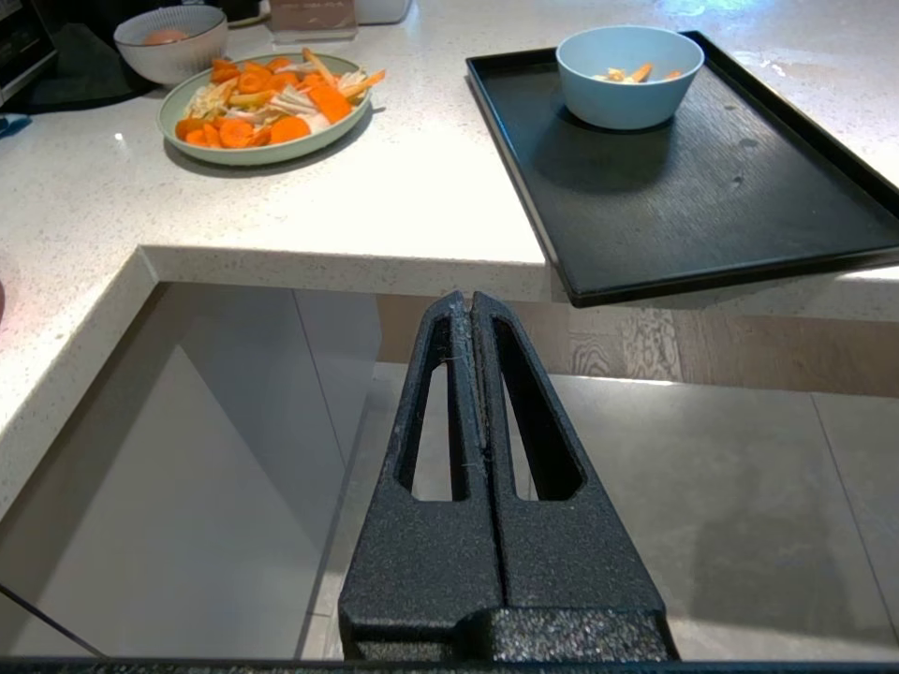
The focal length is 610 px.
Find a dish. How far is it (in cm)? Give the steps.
Position in the image: (258, 110)
Endpoints: (158, 121), (370, 96)
Size in pixels = √((370 − 158)² + (121 − 96)²) = 213 px
Physical size ≈ 19.1 cm
Distance from the camera = focal length × physical size / size in pixels = 610 × 19.1 / 213 = 54.7 cm
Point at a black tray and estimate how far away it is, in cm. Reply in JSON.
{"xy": [716, 199], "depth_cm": 44.5}
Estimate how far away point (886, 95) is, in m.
0.550
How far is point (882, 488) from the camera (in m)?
1.137
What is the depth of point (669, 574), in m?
1.059
